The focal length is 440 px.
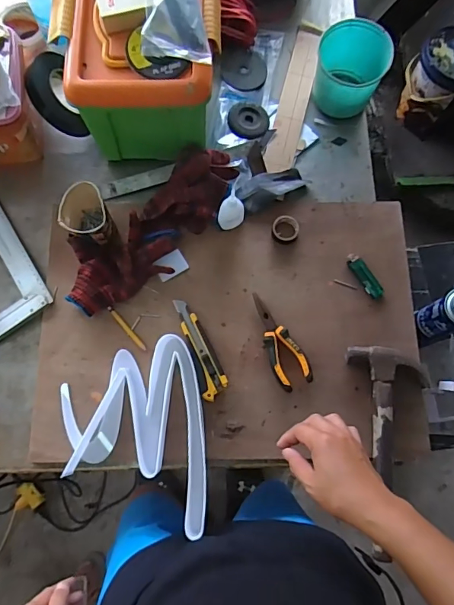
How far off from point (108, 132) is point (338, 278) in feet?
1.45

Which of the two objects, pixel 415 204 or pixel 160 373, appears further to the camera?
pixel 415 204

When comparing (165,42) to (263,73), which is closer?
(165,42)

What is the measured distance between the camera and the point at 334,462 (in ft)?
1.61

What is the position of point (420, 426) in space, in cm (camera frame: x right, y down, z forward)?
(28.9, 18.4, 65.9)

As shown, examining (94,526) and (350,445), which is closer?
(350,445)

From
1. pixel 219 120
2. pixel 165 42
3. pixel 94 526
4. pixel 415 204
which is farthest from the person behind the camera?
pixel 415 204

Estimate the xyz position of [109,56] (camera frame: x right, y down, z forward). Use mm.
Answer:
(-169, -353, 634)

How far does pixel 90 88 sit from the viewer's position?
607mm

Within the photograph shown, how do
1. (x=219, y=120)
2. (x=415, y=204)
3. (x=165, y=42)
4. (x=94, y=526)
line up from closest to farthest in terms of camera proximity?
(x=165, y=42) → (x=219, y=120) → (x=94, y=526) → (x=415, y=204)

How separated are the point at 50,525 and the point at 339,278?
1.13 metres

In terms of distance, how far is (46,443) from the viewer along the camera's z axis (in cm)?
66.5

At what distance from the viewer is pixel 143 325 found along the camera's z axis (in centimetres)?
70.3

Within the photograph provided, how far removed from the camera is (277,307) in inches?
28.30

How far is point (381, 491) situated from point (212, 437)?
27.1 cm

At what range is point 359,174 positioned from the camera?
0.79 metres

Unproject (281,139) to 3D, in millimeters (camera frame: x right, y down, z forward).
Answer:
(99, -296, 805)

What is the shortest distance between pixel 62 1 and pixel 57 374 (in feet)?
1.83

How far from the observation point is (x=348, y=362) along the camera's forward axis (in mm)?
678

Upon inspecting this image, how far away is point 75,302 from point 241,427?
31.8 cm

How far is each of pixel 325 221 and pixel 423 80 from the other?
0.91 meters

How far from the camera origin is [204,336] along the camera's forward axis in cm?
69.8

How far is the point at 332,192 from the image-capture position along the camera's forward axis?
31.13 inches
